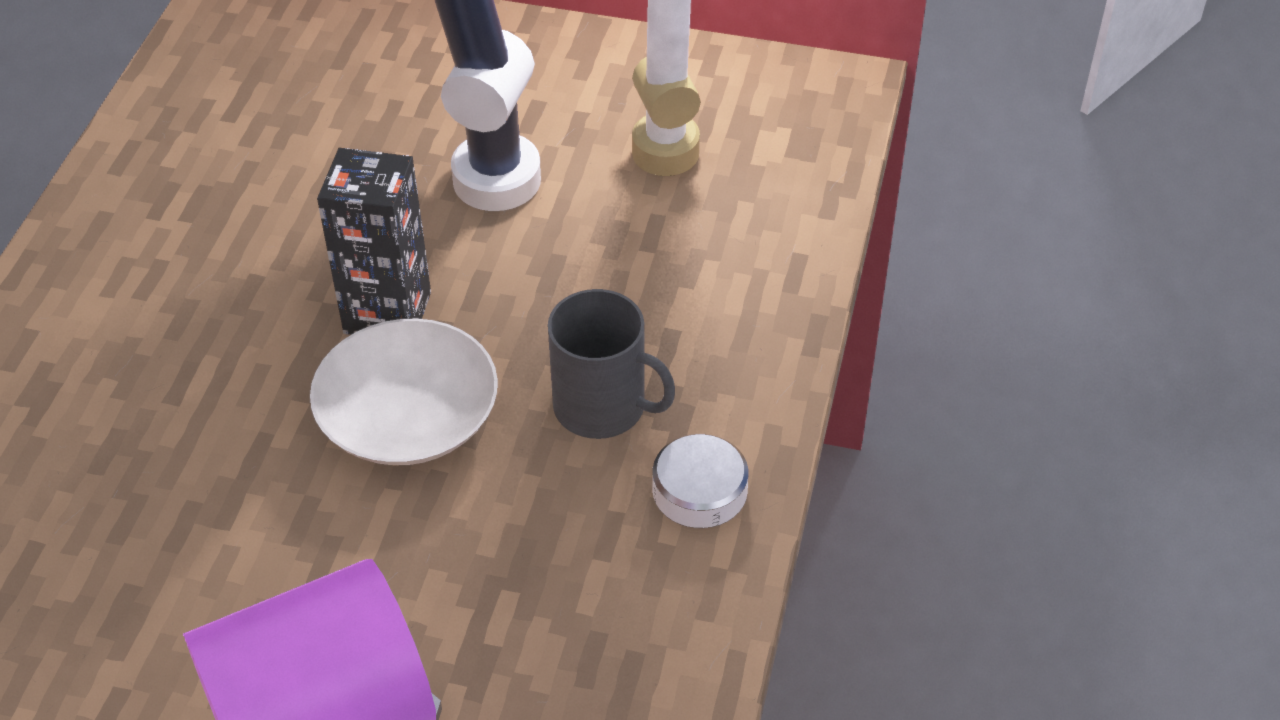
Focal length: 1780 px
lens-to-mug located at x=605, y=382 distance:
1.6 m.
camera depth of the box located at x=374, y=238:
1.6 m.
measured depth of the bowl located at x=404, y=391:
1.7 m.
